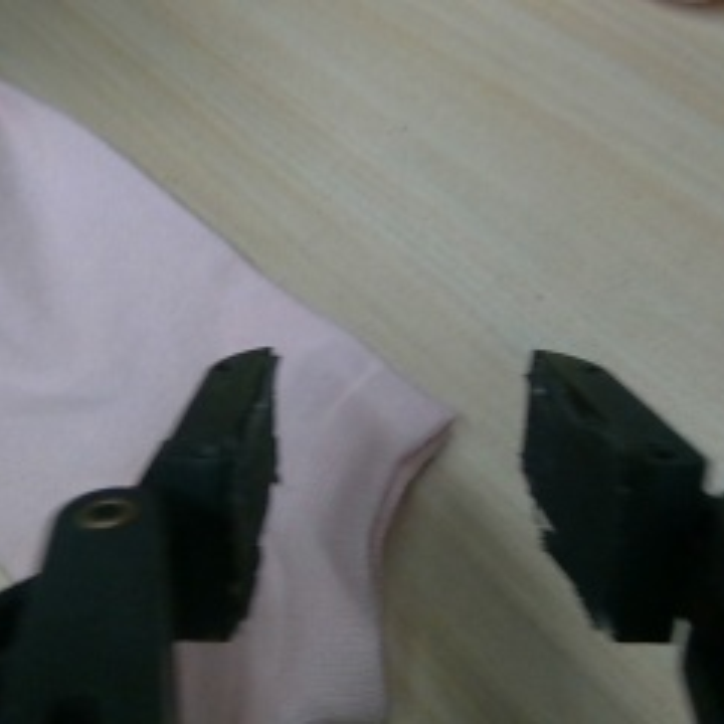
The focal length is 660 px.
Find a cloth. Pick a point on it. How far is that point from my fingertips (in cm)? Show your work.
Where the fingertips would meet: pixel (397, 399), depth ~ 11.2 cm
Cloth: pixel (55, 300), depth ~ 15.3 cm
Forward = object depth - fingertip depth = 15.3 - 11.2 = 4.1 cm
Right of the fingertips ~ -7.7 cm
Down from the fingertips ~ -2.1 cm
Distance = sqrt(forward**2 + right**2 + down**2) = sqrt(4.1**2 + (-7.7)**2 + (-2.1)**2) = 9.0 cm
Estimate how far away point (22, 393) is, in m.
0.146
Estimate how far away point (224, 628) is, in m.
0.072
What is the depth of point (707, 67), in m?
0.156
